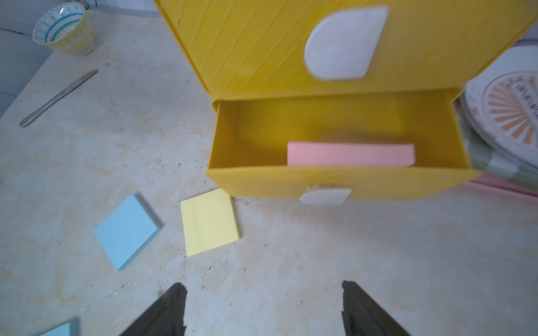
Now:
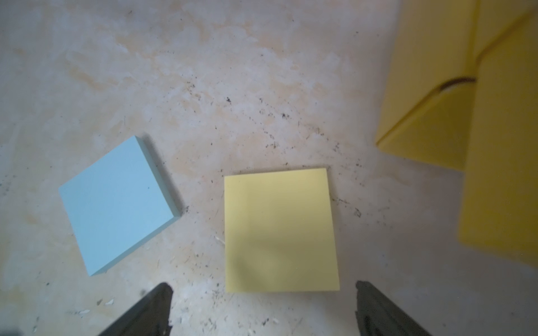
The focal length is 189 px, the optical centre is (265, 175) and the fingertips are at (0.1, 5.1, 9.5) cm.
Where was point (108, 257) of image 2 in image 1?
[125, 258]
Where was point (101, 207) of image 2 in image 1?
[118, 234]
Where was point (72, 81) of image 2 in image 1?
[92, 173]
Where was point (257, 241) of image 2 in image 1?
[200, 228]
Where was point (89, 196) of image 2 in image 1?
[111, 231]
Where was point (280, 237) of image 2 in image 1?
[210, 223]
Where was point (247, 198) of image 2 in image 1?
[192, 209]
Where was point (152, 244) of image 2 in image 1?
[148, 247]
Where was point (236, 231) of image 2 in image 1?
[189, 227]
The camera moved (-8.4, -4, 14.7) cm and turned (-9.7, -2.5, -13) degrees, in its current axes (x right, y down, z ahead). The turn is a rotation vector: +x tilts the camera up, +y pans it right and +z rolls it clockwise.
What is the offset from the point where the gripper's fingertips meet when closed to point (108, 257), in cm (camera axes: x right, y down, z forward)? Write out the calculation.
In image 1: (125, 258)
Lens distortion: small, but non-square pixels can throw off triangulation
Depth: about 14.1 cm
Right of the camera: about -11.8 cm
Down from the camera: about 5.7 cm
From the fingertips = (right, down, depth) - fingertips = (-11.8, 5.7, 14.1) - (0.1, 5.1, 9.5) = (-11.9, 0.6, 4.6) cm
If I closed now, would that point be between the fingertips? no
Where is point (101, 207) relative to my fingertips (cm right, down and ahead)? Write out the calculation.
In image 1: (118, 234)
Lens distortion: small, but non-square pixels can throw off triangulation
Depth: about 14.9 cm
Right of the camera: about -13.0 cm
Down from the camera: about 2.3 cm
From the fingertips = (right, down, depth) - fingertips = (-13.0, 2.3, 14.9) - (0.1, 5.1, 9.5) = (-13.1, -2.8, 5.4) cm
If I closed now, would that point be between the fingertips? no
